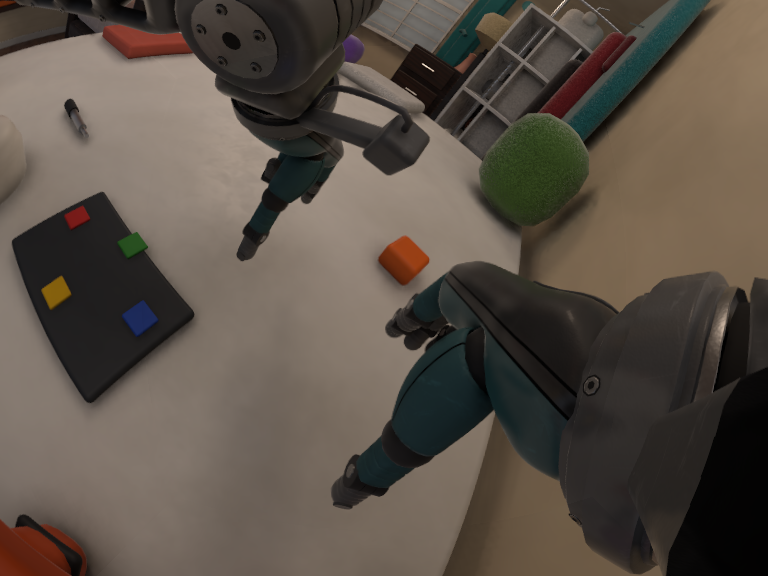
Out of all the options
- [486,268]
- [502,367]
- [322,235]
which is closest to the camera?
[502,367]

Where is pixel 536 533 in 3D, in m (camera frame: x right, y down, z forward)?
(0.166, 0.268, 0.232)

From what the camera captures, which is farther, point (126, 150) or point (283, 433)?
point (126, 150)

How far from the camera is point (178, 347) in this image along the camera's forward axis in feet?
0.784

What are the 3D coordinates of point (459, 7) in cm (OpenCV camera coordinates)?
(97.4, -361.7, 273.0)

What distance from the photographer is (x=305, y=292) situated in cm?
36.0

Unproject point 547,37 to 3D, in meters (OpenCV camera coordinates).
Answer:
(1.127, -1.727, 1.416)

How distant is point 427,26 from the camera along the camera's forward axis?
9.970ft

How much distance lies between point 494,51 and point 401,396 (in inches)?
95.99

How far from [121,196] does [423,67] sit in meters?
3.532

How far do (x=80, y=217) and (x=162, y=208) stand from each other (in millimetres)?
110

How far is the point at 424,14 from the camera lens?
2949 mm

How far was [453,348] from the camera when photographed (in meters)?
0.089

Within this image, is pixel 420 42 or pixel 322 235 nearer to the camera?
pixel 322 235

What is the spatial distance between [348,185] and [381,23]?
441.5cm

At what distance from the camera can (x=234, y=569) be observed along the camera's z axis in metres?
0.150

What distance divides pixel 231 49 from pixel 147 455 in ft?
0.905

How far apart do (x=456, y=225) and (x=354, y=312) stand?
0.421m

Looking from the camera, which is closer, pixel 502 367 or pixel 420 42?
pixel 502 367

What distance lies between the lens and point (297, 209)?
43.9cm

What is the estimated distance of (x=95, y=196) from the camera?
0.242m

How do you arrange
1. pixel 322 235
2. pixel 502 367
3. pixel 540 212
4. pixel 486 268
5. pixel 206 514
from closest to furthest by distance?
1. pixel 502 367
2. pixel 486 268
3. pixel 206 514
4. pixel 322 235
5. pixel 540 212

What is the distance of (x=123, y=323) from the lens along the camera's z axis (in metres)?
0.207
